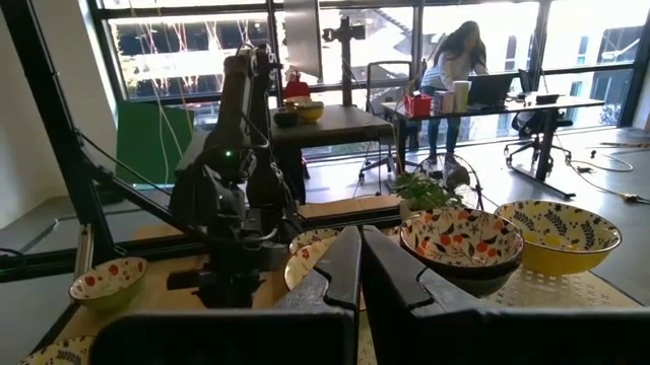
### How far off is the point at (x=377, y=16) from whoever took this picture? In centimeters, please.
About 349.8 cm.

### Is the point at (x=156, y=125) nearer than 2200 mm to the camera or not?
No

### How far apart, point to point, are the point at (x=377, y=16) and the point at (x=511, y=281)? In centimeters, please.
Best guess: 366.5 cm.

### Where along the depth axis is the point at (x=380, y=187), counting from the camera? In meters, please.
Estimated at 3.147 m.

